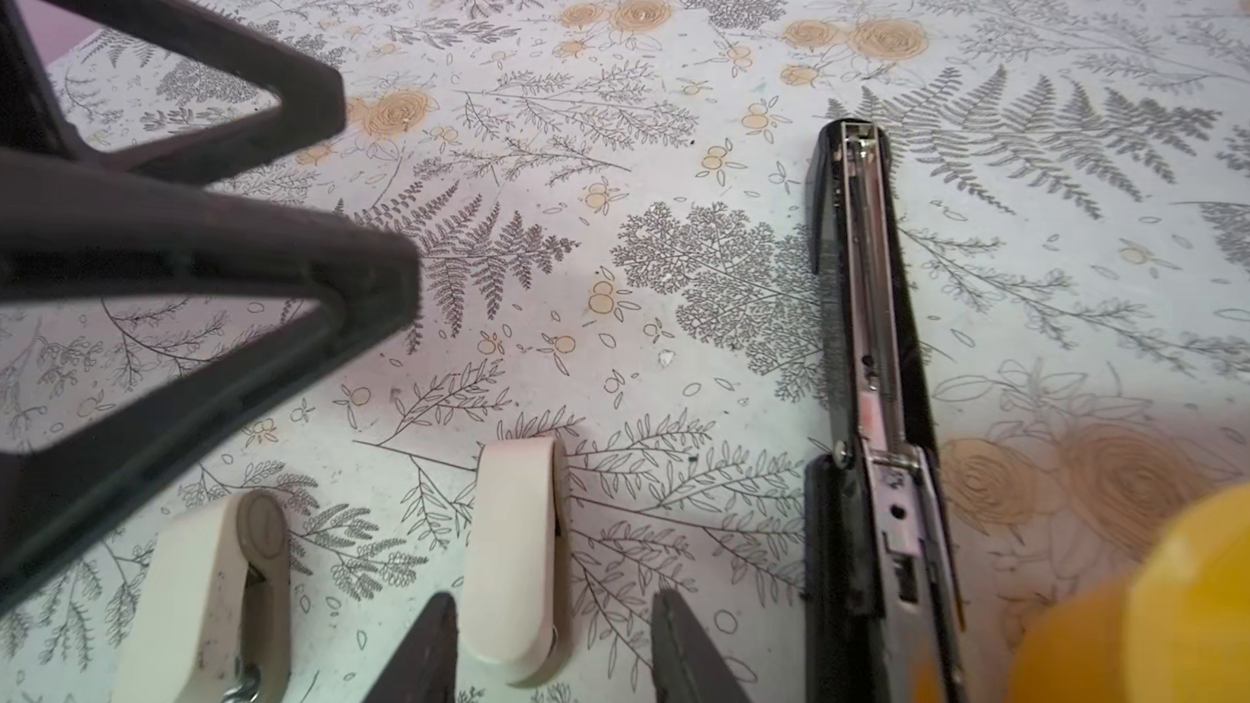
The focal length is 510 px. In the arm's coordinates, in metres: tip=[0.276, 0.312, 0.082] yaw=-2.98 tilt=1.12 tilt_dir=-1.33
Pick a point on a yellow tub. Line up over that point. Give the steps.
Yellow tub: at (1154, 667)
Going straight down, the gripper lands at: (588, 665)
Offset right in the picture ≈ 0.099 m
Offset up in the picture ≈ -0.008 m
Picture right, in the arm's axes = (cos(yaw), sin(yaw)) = (cos(-2.98), sin(-2.98)) = (-0.987, -0.161)
Picture up, in the arm's axes = (-sin(yaw), cos(yaw)) = (0.161, -0.987)
Move = offset right × picture right + offset up × picture up = 0.099 × (-0.987, -0.161) + (-0.008) × (0.161, -0.987) = (-0.099, -0.008) m
New position = tip + move = (0.276, 0.312) + (-0.099, -0.008) = (0.177, 0.304) m
Distance to move = √((-0.099)² + (-0.008)²) = 0.099 m
Lined up before moving (within 0.02 m)? 0.099 ≥ 0.02, so no
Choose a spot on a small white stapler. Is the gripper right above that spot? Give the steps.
Small white stapler: at (204, 651)
Going straight down, the gripper lands at: (588, 665)
Offset right in the picture ≈ -0.100 m
Offset up in the picture ≈ 0.003 m
Picture right, in the arm's axes = (cos(yaw), sin(yaw)) = (cos(-2.98), sin(-2.98)) = (-0.987, -0.161)
Picture up, in the arm's axes = (-sin(yaw), cos(yaw)) = (0.161, -0.987)
Move = offset right × picture right + offset up × picture up = -0.100 × (-0.987, -0.161) + 0.003 × (0.161, -0.987) = (0.099, 0.013) m
New position = tip + move = (0.276, 0.312) + (0.099, 0.013) = (0.375, 0.325) m
Distance to move = √(0.099² + 0.013²) = 0.100 m
Lined up (within 0.02 m)? 0.100 ≥ 0.02, so no
